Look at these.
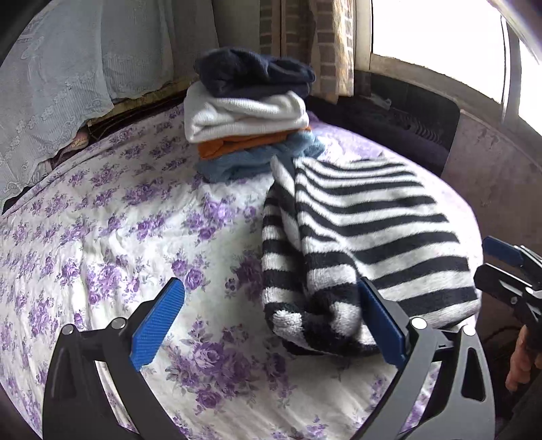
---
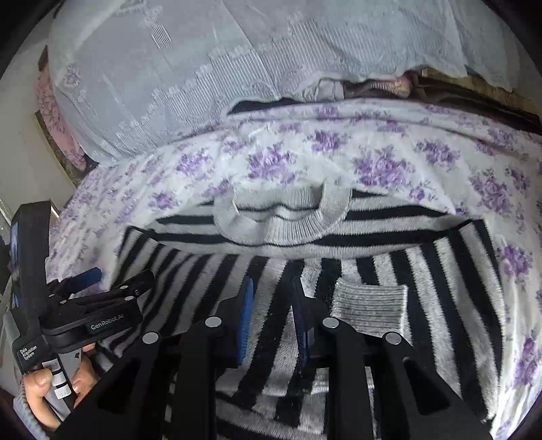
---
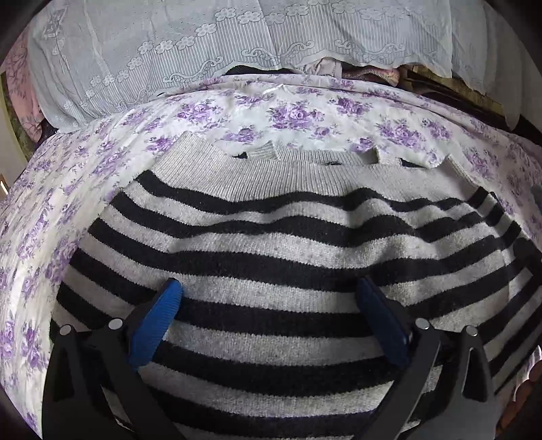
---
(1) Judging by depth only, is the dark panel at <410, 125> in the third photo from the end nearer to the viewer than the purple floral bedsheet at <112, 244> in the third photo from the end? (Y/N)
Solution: N.
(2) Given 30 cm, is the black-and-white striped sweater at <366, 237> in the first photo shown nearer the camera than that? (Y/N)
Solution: Y.
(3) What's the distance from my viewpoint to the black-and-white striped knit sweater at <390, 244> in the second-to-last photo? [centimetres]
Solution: 15.4
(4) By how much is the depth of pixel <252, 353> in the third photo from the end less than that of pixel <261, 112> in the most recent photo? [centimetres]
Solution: 14.2
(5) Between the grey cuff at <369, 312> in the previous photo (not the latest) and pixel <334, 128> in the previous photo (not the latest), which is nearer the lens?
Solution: grey cuff at <369, 312> in the previous photo (not the latest)
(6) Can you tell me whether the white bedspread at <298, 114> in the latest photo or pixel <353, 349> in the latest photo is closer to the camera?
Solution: pixel <353, 349> in the latest photo
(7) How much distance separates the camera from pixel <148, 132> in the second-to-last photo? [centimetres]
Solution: 57.0
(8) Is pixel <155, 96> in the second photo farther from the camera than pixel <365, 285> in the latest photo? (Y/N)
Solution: Y.
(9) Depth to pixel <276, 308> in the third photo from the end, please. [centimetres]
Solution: 10.2
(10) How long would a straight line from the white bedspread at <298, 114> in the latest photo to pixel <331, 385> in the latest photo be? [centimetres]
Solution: 30.8
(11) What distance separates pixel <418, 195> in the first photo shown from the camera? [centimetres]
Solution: 18.1
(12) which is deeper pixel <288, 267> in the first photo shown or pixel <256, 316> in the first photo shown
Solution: pixel <256, 316> in the first photo shown
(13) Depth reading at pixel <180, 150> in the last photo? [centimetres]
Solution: 16.0
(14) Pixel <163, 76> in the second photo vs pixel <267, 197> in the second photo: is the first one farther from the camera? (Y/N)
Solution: Y.
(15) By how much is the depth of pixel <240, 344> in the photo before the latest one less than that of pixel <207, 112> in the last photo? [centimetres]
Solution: 22.1
